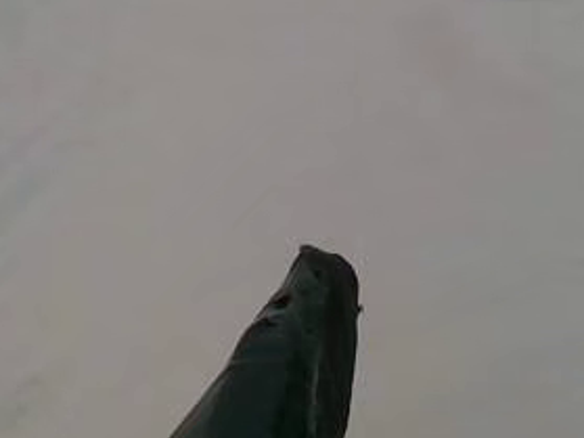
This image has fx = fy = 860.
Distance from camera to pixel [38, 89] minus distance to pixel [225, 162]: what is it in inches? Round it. 3 inches
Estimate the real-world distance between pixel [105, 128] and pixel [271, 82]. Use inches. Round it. 3 inches
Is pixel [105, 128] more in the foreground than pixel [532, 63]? no
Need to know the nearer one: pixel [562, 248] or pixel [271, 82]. pixel [562, 248]
